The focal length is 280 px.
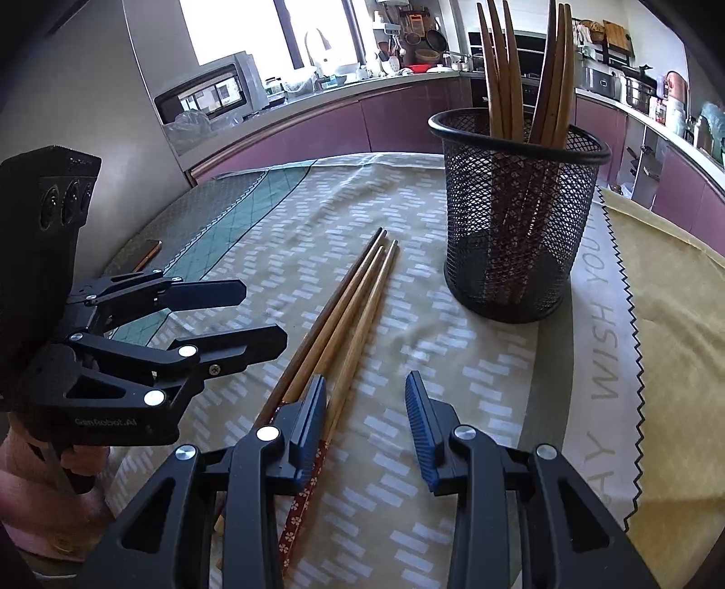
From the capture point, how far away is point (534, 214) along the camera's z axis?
91mm

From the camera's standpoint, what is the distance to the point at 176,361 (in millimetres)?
84

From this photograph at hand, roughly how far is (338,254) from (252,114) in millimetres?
851

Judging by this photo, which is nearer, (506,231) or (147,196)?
(506,231)

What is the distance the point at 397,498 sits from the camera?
9.6 cm

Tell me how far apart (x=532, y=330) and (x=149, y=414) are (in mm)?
174

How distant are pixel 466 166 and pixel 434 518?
14.2 cm

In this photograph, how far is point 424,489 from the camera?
0.316 feet

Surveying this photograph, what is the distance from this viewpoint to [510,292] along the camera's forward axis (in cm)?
12.7

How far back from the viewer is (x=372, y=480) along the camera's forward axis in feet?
0.34

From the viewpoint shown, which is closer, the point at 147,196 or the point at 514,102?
the point at 514,102

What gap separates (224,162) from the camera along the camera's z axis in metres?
0.56

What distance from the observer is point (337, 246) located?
21.2 centimetres

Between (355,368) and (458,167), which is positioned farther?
(355,368)

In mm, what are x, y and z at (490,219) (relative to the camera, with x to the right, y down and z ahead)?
(54, -40, 105)

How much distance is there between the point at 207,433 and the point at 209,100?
36.03 inches

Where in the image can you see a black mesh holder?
(517, 217)

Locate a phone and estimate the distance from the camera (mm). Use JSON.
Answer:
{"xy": [146, 253], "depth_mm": 300}

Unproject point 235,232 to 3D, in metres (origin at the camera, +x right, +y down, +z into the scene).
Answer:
(-0.140, -0.088, 0.272)
